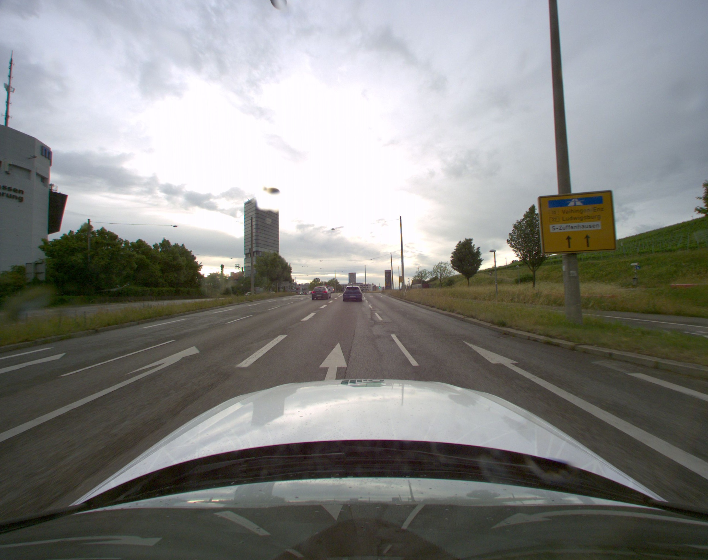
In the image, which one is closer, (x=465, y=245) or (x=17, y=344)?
(x=17, y=344)

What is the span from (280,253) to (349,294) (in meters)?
42.5

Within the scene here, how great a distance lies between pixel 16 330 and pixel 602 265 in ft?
192

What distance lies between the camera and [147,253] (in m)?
47.7

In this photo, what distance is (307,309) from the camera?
1557cm

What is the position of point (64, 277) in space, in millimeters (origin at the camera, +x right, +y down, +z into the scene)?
(-34996, -127, 31447)

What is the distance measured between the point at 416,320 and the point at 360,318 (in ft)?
8.24

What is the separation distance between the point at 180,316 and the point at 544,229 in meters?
17.4

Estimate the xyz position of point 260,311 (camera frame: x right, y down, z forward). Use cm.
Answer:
(-563, 188, 1511)

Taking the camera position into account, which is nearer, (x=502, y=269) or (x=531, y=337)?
(x=531, y=337)

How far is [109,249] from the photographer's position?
1473 inches

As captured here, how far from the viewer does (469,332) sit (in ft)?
25.2

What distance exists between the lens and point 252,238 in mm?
38680

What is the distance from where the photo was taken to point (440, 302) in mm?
16284

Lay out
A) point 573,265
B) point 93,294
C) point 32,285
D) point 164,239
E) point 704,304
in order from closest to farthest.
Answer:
point 704,304, point 32,285, point 93,294, point 573,265, point 164,239

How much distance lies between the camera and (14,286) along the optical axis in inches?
1127

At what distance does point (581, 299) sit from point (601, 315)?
4.19 metres

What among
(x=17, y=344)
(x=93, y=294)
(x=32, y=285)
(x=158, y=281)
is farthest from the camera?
(x=158, y=281)

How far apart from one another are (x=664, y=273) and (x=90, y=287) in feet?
231

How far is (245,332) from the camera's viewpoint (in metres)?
8.50

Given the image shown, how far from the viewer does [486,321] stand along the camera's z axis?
9002 mm

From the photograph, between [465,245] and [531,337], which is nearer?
[531,337]

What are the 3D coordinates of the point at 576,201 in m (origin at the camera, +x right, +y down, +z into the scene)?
(6.59, -2.31, 8.02)
